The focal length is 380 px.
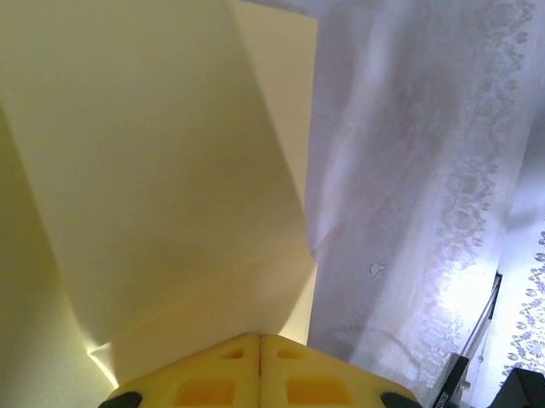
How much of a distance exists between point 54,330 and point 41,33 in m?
0.041

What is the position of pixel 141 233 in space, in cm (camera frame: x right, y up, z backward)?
(-2.2, -0.5, -6.3)

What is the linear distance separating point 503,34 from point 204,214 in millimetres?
258

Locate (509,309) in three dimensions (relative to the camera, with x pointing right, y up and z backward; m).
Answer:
(0.374, -0.167, -0.600)

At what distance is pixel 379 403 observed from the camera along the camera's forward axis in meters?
0.061

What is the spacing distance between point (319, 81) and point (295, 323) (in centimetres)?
6.4

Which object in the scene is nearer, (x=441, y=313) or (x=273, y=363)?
(x=273, y=363)

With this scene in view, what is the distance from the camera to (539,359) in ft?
1.934

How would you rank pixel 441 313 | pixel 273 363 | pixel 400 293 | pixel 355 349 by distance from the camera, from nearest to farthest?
pixel 273 363 → pixel 355 349 → pixel 400 293 → pixel 441 313

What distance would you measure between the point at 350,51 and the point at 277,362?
0.082 m

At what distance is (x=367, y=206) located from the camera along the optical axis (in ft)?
0.446

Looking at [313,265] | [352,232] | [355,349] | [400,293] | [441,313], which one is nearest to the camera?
[313,265]

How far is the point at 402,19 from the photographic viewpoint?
0.414 feet

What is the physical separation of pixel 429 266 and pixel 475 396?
594 millimetres

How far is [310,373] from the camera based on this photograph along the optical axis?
0.071 m

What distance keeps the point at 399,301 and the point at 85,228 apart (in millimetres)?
173

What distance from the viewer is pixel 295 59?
83 millimetres

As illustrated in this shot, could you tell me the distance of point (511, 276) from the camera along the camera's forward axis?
58.8 cm

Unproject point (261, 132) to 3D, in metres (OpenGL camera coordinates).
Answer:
(-0.002, 0.015, -0.078)

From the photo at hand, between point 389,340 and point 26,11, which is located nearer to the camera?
point 26,11

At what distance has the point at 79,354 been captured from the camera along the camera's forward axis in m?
0.058

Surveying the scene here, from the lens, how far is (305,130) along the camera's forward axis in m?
0.089

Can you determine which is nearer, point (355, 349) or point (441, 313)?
point (355, 349)
